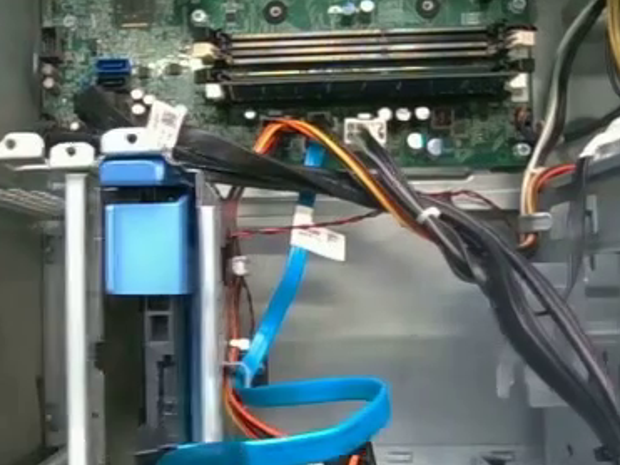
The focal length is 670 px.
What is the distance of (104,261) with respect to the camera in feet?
0.618

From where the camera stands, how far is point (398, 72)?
0.329 meters

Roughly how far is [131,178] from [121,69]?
0.161m

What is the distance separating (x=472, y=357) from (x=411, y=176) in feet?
0.319

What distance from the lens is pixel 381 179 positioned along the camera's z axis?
0.281 m

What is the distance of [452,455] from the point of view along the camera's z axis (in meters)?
0.339

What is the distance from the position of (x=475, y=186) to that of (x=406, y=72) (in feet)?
0.216

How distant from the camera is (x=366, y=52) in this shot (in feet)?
1.078

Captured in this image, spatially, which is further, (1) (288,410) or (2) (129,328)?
(1) (288,410)

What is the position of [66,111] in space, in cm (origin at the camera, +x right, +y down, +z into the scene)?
(-12.4, -6.2, 32.8)

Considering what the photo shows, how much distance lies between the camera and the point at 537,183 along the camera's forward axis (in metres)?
0.318

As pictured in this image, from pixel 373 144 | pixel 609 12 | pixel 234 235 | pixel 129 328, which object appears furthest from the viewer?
pixel 609 12

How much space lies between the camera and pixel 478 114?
0.339 meters

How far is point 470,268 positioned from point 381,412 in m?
0.099

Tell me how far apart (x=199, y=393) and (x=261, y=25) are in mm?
208

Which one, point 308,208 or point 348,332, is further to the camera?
point 348,332

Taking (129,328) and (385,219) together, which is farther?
(385,219)

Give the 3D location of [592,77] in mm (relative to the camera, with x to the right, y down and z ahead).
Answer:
(139, -76, 351)

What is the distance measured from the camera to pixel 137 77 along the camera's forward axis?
0.331 m

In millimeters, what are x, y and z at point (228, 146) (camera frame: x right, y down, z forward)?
(-33, -34, 263)

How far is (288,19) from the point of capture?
0.338 metres

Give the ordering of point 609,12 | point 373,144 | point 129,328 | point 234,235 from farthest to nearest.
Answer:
point 609,12 > point 373,144 > point 234,235 > point 129,328

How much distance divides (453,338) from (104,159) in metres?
0.220
